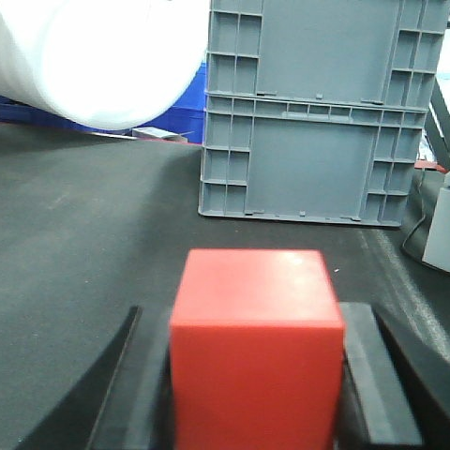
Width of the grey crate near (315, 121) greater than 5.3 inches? yes
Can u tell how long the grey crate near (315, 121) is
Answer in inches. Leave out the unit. 15.3
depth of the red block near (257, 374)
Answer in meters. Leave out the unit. 0.087
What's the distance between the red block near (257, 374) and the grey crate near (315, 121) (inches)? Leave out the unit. 30.4
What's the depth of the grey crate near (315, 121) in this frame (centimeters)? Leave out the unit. 82.7
